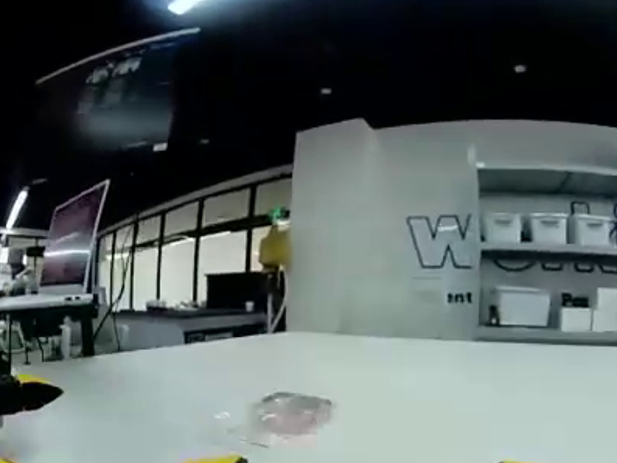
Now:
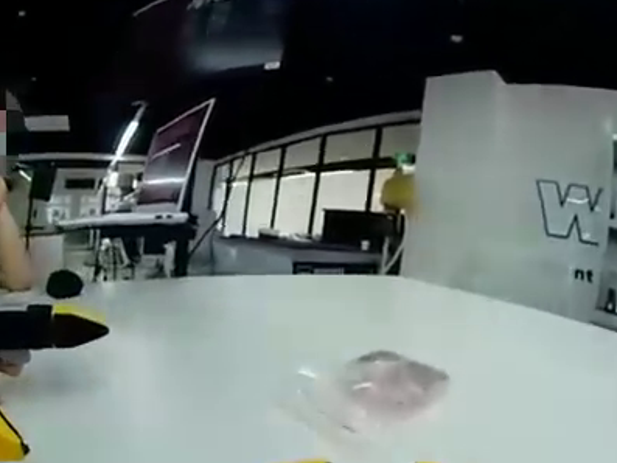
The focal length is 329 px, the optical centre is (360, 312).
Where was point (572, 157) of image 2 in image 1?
[439, 190]
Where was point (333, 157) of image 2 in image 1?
[211, 220]
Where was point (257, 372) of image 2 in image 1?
[183, 422]
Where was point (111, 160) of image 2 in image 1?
[1, 234]
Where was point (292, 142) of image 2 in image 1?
[172, 207]
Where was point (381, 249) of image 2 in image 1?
[265, 308]
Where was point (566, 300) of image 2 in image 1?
[447, 324]
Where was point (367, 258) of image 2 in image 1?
[253, 319]
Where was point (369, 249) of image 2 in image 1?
[253, 309]
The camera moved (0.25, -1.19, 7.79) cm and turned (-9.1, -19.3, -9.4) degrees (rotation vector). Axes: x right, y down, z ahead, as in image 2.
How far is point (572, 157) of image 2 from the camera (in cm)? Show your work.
Same point in image 1: (439, 190)
Lens distortion: too large to triangulate
Depth ≈ 200.6 cm
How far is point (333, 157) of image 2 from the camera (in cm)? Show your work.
Same point in image 1: (211, 220)
Lens distortion: too large to triangulate
Depth ≈ 426.2 cm
